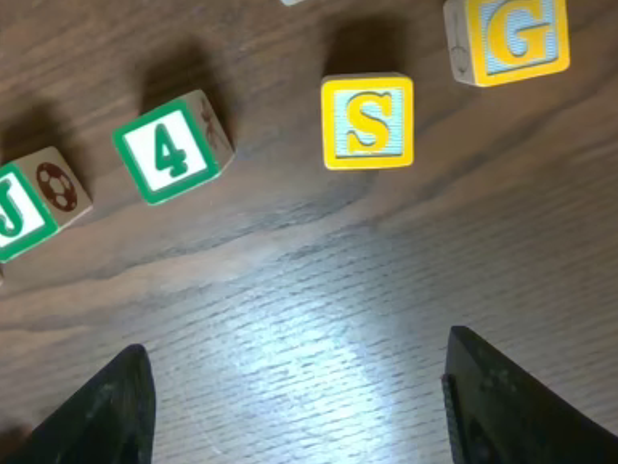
> Measure the width of the small wooden cube located at x=177, y=151 from the image.
1.5 in
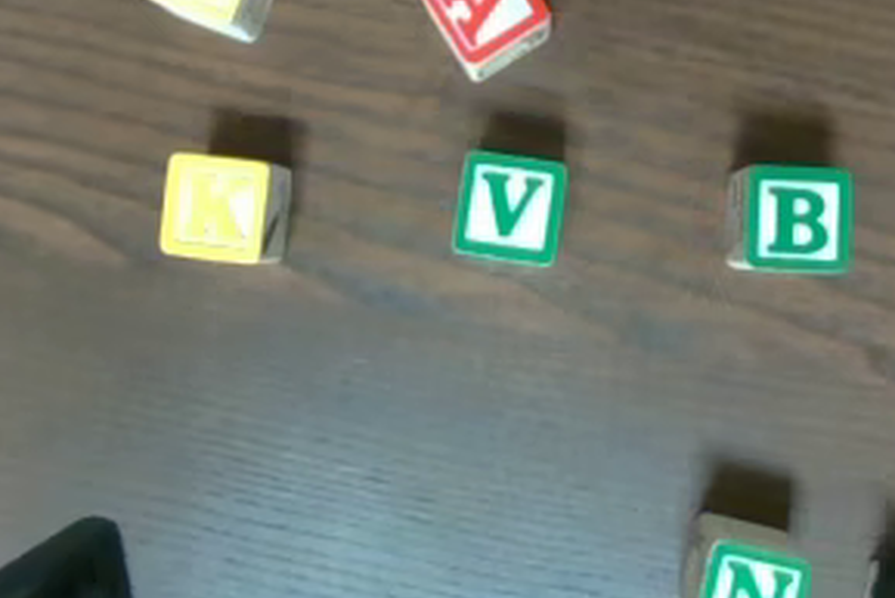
> Measure the width of the yellow block located at x=218, y=187 from the image.
1.2 in
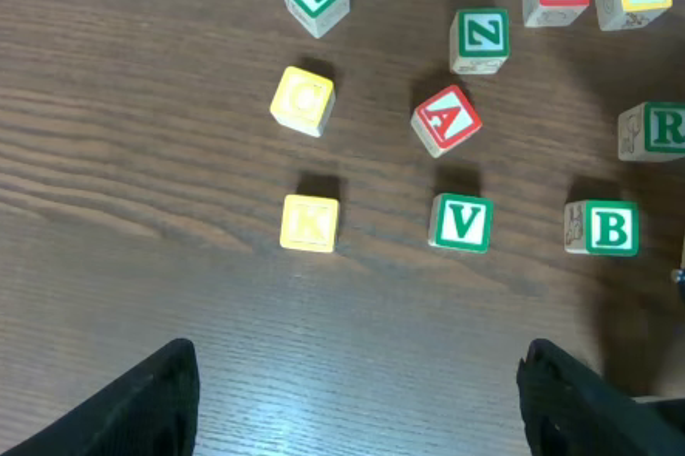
> Measure the width of the yellow cube located at x=308, y=235 from the image.
1.2 in
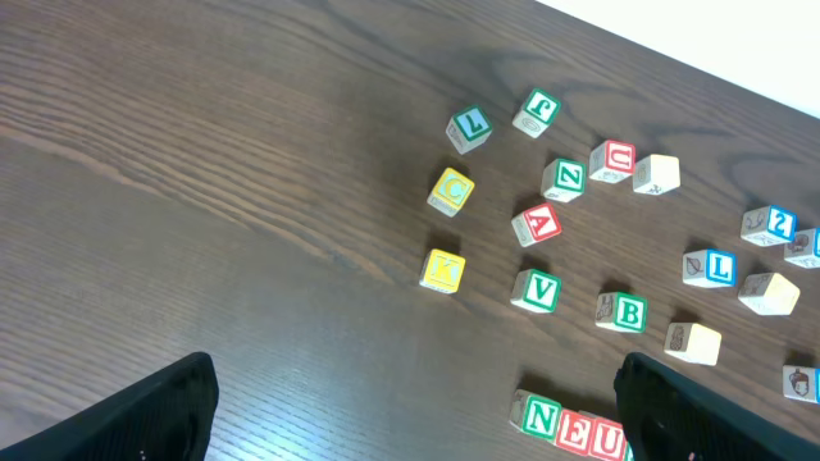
> Measure the width of the red-lettered cube located at x=536, y=224 from the image.
1.6 in
